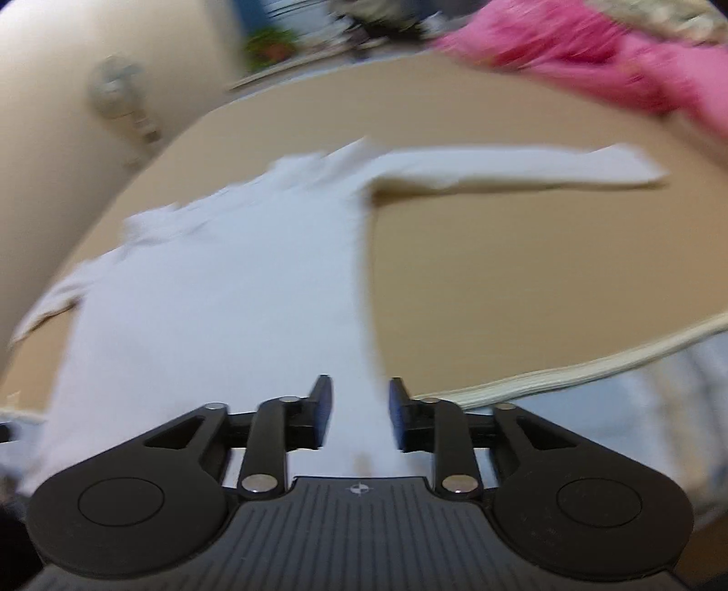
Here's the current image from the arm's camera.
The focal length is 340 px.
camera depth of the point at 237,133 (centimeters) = 91
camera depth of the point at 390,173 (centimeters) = 43
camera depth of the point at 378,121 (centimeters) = 66
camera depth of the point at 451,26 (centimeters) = 160
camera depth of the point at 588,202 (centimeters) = 35
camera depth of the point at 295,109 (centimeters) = 93
